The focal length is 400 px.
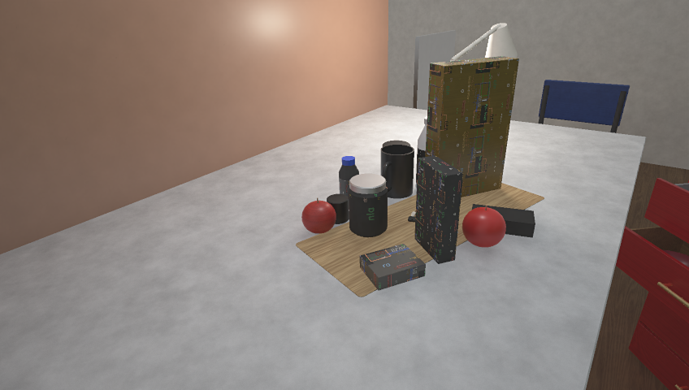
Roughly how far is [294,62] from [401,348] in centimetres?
103.3

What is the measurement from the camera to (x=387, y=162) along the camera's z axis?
0.908m

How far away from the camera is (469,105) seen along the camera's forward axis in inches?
33.33

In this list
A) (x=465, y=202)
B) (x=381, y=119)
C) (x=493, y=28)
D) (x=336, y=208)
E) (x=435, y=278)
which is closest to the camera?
(x=435, y=278)

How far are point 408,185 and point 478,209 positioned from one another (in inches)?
9.19

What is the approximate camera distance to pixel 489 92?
2.796 ft

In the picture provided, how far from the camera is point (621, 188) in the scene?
0.957m

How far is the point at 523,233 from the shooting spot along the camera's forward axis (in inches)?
30.48

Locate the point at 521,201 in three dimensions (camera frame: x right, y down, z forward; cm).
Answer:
(40.3, 1.4, 91.3)

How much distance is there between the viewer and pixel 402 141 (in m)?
1.039

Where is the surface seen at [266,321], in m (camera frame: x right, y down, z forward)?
(-0.115, 0.188, 0.596)

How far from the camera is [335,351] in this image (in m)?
0.539

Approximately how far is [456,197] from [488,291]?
0.157m

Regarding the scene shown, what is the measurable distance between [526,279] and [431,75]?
0.445 meters

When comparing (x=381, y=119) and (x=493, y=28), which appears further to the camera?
(x=381, y=119)

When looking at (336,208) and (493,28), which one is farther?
(493,28)

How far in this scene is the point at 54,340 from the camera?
1.896 feet

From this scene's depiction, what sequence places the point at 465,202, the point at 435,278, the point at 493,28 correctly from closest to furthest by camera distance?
the point at 435,278 → the point at 465,202 → the point at 493,28

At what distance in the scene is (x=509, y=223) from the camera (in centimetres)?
77.5

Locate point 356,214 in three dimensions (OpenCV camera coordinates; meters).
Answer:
(0.023, 0.039, 0.777)

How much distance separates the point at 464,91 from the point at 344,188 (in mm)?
327

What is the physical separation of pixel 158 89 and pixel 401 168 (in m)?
0.618

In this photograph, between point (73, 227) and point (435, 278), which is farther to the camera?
point (73, 227)
